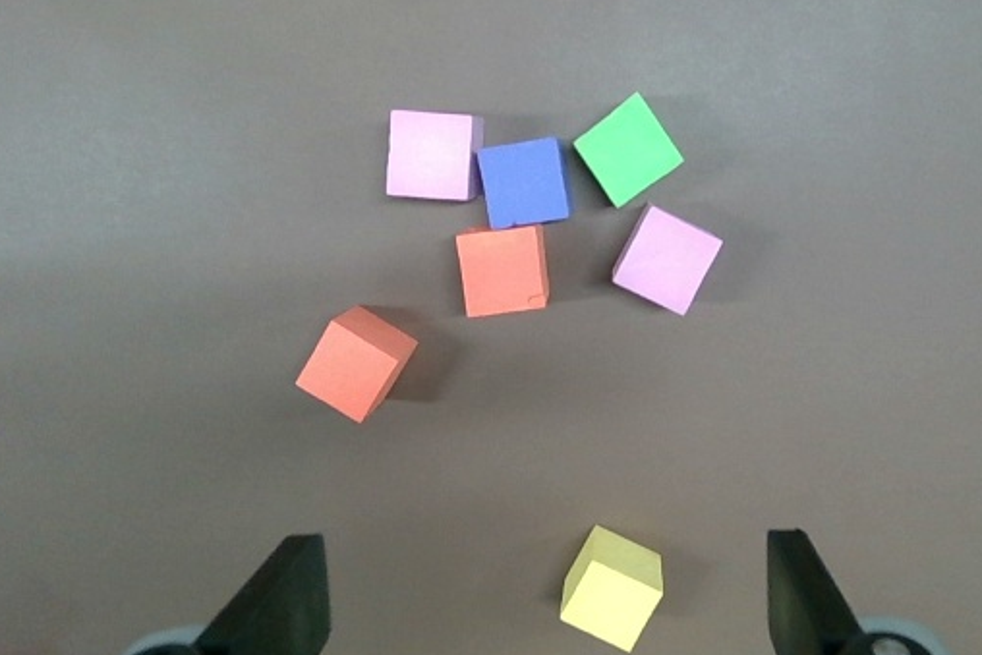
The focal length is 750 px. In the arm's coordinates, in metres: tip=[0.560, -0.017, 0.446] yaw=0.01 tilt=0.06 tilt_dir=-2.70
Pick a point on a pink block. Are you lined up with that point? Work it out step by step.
Pink block: at (667, 254)
Where the gripper would land: (609, 270)
Error right in the picture: about 0.043 m
Error up in the picture: about 0.017 m
Picture right, in the arm's axes = (cos(yaw), sin(yaw)) = (cos(0.01), sin(0.01)) = (1.000, 0.010)
Picture up, in the arm's axes = (-sin(yaw), cos(yaw)) = (-0.010, 1.000)
Move = error right * picture right + error up * picture up = 0.043 * (1.000, 0.010) + 0.017 * (-0.010, 1.000) = (0.043, 0.017) m
Target = tip + move = (0.560, -0.017) + (0.043, 0.017) = (0.603, 0.000) m
Distance to move = sqrt(0.043^2 + 0.017^2) = 0.046 m
Lined up (within 0.02 m)? 0.046 >= 0.02, so no
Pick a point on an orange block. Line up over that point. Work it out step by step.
Orange block: at (358, 356)
Where the gripper would land: (609, 270)
Error right in the picture: about -0.190 m
Error up in the picture: about -0.058 m
Picture right, in the arm's axes = (cos(yaw), sin(yaw)) = (cos(0.01), sin(0.01)) = (1.000, 0.010)
Picture up, in the arm's axes = (-sin(yaw), cos(yaw)) = (-0.010, 1.000)
Move = error right * picture right + error up * picture up = -0.190 * (1.000, 0.010) + (-0.058) * (-0.010, 1.000) = (-0.189, -0.060) m
Target = tip + move = (0.560, -0.017) + (-0.189, -0.060) = (0.371, -0.077) m
Distance to move = sqrt((-0.189)^2 + (-0.060)^2) = 0.198 m
Lined up already (within 0.02 m)? 0.198 >= 0.02, so no
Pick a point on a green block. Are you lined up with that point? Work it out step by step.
Green block: at (625, 147)
Where the gripper would land: (609, 270)
Error right in the picture: about 0.014 m
Error up in the picture: about 0.094 m
Picture right, in the arm's axes = (cos(yaw), sin(yaw)) = (cos(0.01), sin(0.01)) = (1.000, 0.010)
Picture up, in the arm's axes = (-sin(yaw), cos(yaw)) = (-0.010, 1.000)
Move = error right * picture right + error up * picture up = 0.014 * (1.000, 0.010) + 0.094 * (-0.010, 1.000) = (0.013, 0.094) m
Target = tip + move = (0.560, -0.017) + (0.013, 0.094) = (0.573, 0.077) m
Distance to move = sqrt(0.013^2 + 0.094^2) = 0.095 m
Lined up (within 0.02 m)? 0.095 >= 0.02, so no
